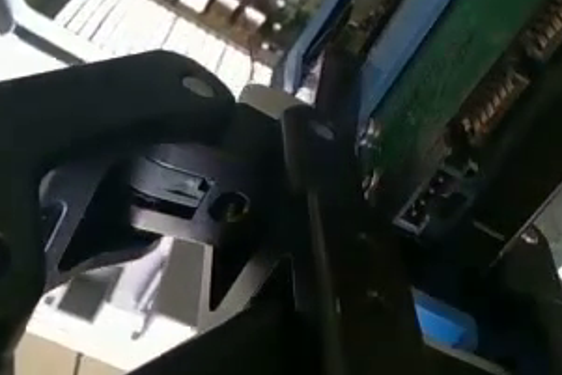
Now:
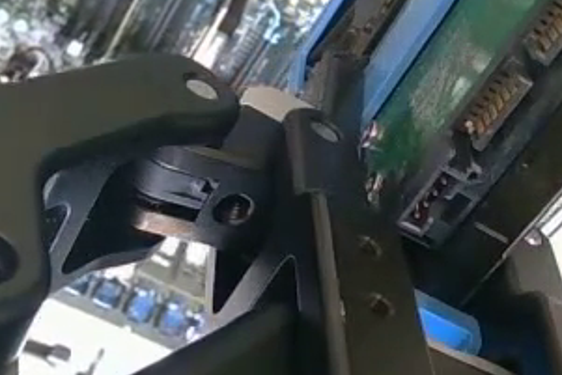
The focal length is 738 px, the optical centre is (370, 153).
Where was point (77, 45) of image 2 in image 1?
out of view
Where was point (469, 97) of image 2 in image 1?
moved
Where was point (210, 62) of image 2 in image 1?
out of view
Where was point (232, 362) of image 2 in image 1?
on the gripper
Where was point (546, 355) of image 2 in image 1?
on the gripper
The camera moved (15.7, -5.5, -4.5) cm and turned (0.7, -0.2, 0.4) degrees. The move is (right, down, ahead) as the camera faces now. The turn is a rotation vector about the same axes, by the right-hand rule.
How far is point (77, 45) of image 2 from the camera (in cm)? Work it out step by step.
Same point in image 1: out of view, so can't triangulate
Depth ≈ 46.8 cm
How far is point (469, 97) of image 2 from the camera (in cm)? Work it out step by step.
Same point in image 1: it moved, so can't triangulate
Depth ≈ 10.5 cm
